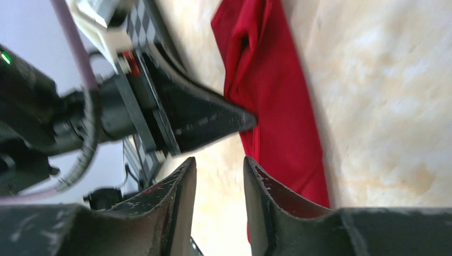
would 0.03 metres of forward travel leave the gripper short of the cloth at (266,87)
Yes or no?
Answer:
Yes.
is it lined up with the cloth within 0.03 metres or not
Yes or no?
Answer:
No.
